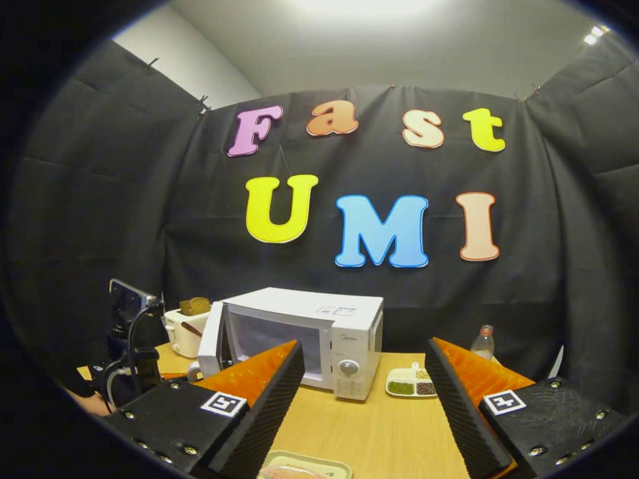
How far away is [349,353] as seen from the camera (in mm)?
451

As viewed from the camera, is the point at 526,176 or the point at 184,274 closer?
the point at 526,176

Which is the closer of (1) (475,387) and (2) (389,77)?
(1) (475,387)

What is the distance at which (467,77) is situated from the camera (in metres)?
1.472

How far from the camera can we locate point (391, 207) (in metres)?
0.864

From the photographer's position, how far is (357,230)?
89.6 cm

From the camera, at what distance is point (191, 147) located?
1.175 metres

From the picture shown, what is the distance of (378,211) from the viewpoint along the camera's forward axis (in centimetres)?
87.7

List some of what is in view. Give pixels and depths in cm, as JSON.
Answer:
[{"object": "white microwave", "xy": [340, 328], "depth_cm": 45.9}, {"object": "plastic bottle", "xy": [482, 341], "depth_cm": 42.2}, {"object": "white toaster", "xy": [182, 328], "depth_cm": 61.5}]

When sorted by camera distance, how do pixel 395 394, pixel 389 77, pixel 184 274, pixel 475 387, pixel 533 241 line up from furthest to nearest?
pixel 389 77 > pixel 184 274 > pixel 533 241 > pixel 395 394 > pixel 475 387

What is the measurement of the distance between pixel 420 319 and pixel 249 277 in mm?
719

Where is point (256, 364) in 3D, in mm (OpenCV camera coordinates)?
(-39, 77, 115)

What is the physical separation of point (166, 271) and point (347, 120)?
119.1 centimetres

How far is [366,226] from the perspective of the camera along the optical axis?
0.886 metres

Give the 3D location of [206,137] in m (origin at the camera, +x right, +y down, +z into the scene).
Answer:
(-0.676, -0.648, 1.166)

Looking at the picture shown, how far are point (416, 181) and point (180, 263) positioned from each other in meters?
1.145

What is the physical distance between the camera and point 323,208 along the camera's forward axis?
0.947 m

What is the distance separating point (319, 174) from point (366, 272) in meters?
0.487
